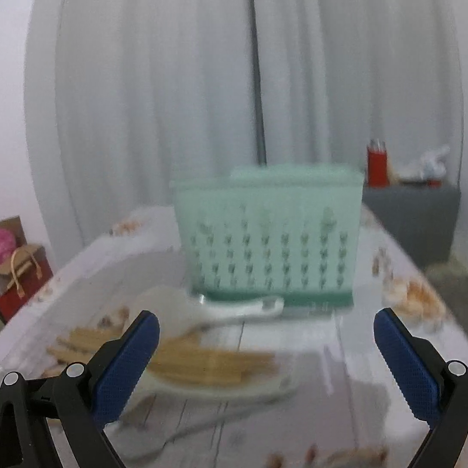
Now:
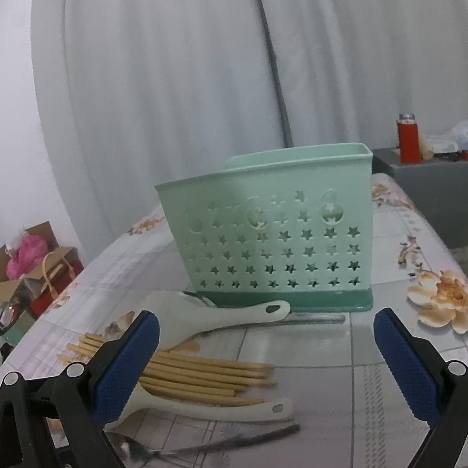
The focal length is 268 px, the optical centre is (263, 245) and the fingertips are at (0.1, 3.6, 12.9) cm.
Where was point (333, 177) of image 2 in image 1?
[332, 192]
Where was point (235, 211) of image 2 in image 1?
[241, 217]
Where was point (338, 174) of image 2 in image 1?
[337, 190]
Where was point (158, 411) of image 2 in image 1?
[166, 397]
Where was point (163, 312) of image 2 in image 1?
[163, 309]
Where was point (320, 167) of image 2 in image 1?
[320, 184]
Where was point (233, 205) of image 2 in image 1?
[240, 211]
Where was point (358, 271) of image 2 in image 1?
[344, 274]
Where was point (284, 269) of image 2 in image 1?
[280, 271]
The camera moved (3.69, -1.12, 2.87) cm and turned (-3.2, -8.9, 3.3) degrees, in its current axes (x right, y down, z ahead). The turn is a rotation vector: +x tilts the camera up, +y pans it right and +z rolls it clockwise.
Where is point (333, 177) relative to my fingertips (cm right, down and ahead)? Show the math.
Same point in image 1: (332, 192)
Lens distortion: small
With the camera's turn undone = (332, 192) rotated by (3.2, 8.9, -3.3) degrees = (376, 167)
Shift in x = 376 - 333 = 43 px
Pixels from centre = 376 - 263 = 113 px
Depth = (focal length · move right - pixels from centre · move ahead) / shift = (268 · 3.69 - 113 · 2.87) / 43 = (988.92 - 324.31) / 43 = 664.61 / 43 = 15.5 cm
Right of the camera ≈ 4.2 cm
Down from the camera ≈ -4.2 cm
Offset = (right, down, depth) - fingertips = (4.2, -4.2, 15.5) - (0.1, 3.6, 12.9) = (4.1, -7.8, 2.6) cm
Between the fingers? no
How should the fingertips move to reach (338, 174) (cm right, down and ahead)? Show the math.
Same point in image 1: (337, 190)
Lens distortion: small
With the camera's turn undone = (337, 190) rotated by (3.2, 8.9, -3.3) degrees = (382, 165)
Shift in x = 382 - 338 = 44 px
Pixels from centre = 382 - 263 = 119 px
Depth = (focal length · move right - pixels from centre · move ahead) / shift = (268 · 3.69 - 119 · 2.87) / 44 = (988.92 - 341.53) / 44 = 647.39 / 44 = 14.7 cm
Right of the camera ≈ 4.3 cm
Down from the camera ≈ -4.1 cm
Offset = (right, down, depth) - fingertips = (4.3, -4.1, 14.7) - (0.1, 3.6, 12.9) = (4.2, -7.7, 1.8) cm
Between the fingers? no
